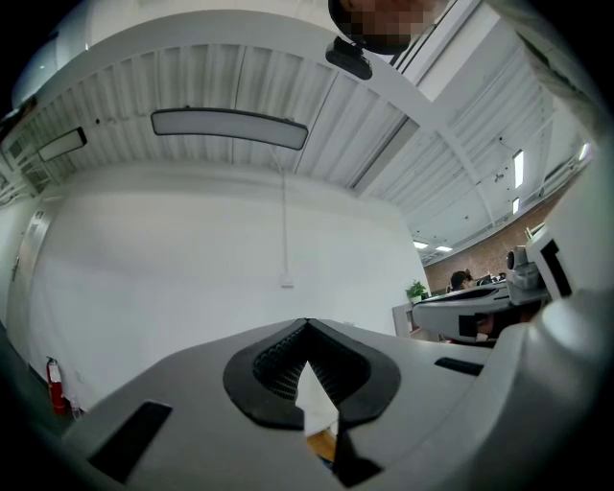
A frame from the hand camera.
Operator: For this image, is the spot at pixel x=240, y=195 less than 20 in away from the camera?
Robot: nope
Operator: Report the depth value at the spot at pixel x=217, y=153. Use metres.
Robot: 1.253 m
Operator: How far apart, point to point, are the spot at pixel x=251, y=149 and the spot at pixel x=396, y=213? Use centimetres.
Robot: 228.6 cm
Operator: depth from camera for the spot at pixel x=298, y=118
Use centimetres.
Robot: 106.3 cm
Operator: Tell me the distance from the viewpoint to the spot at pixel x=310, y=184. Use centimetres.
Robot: 164.6 cm
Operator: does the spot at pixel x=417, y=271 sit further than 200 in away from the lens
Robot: nope
